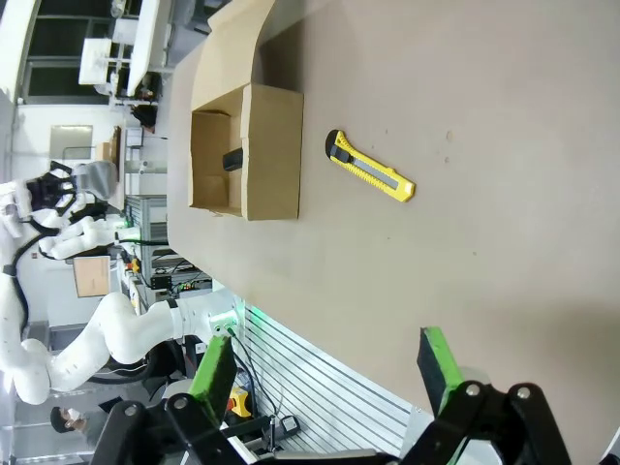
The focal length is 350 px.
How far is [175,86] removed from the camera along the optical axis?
0.966 m

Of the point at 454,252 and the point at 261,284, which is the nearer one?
the point at 454,252

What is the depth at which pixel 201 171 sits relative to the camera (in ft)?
2.087

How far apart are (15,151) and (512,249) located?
248.30 inches

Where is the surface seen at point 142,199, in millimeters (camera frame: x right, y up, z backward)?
(-1157, 275, -2213)

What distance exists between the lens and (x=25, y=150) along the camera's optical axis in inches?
162.76

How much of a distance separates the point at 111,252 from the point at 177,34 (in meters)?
2.519

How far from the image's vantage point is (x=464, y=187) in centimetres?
29.5

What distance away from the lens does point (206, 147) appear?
63.5cm

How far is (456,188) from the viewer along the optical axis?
11.87 inches

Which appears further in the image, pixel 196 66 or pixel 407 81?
pixel 196 66

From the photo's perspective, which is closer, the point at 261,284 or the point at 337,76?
the point at 337,76

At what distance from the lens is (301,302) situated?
1.680 feet

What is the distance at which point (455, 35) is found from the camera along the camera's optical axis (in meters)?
0.277

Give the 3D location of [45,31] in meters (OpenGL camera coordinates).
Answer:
(-4.263, 3.327, -3.702)

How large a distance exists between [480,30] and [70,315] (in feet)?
20.987

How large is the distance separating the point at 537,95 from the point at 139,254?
2397mm

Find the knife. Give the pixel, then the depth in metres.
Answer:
[370,172], 0.382 metres
